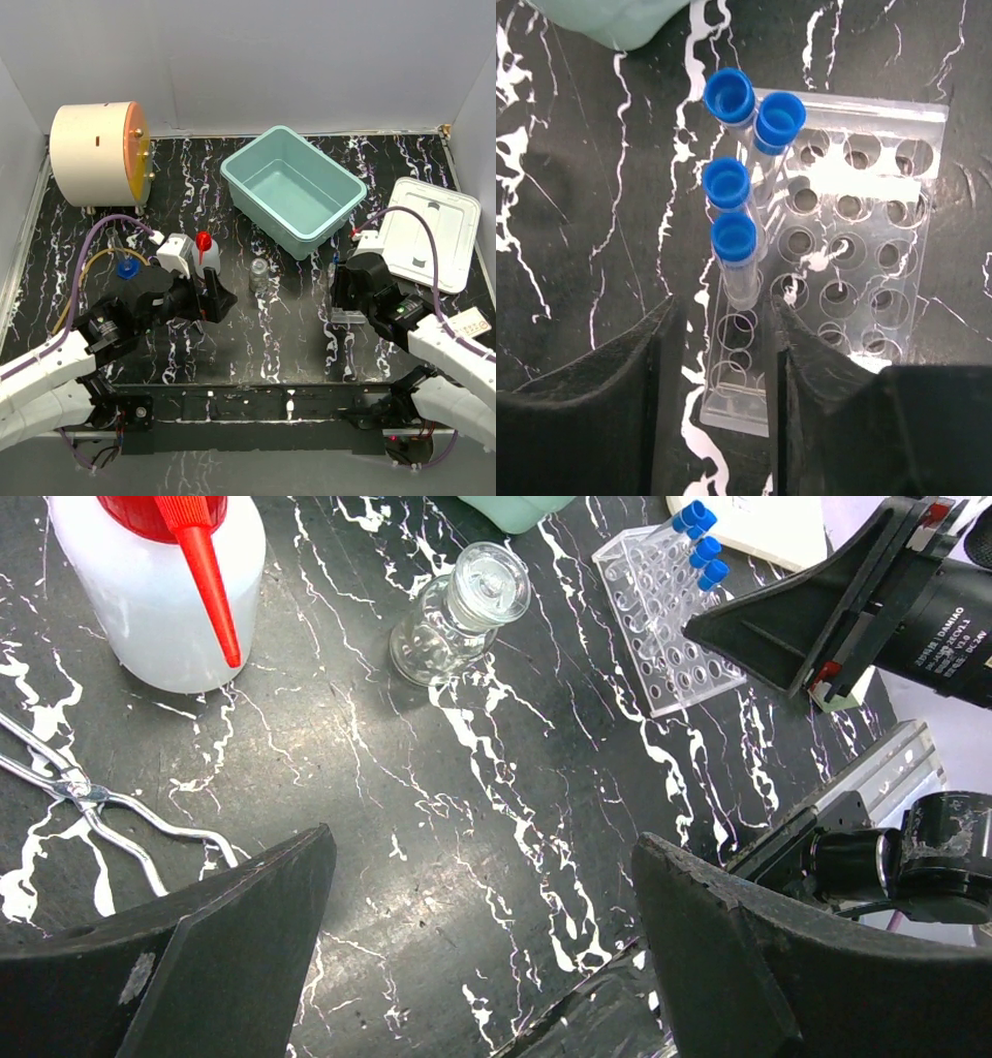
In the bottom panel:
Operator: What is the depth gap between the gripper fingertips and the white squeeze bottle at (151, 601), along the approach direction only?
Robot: approx. 0.063 m
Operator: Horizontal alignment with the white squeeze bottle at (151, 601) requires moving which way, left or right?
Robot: left
